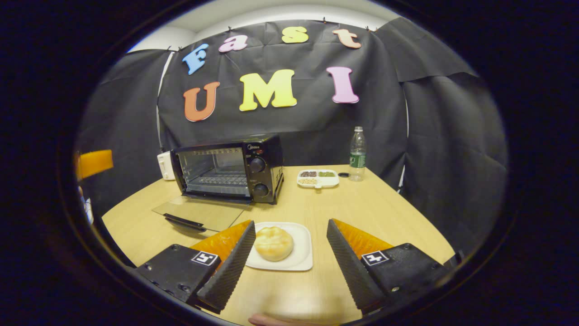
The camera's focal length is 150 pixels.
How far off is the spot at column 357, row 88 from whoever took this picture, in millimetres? 683
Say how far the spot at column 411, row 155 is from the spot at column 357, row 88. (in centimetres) 56.3
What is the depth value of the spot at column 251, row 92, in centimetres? 80.0
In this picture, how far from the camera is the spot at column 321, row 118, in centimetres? 76.4
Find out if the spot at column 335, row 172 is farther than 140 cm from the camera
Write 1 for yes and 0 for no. 0
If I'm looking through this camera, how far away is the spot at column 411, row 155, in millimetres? 644
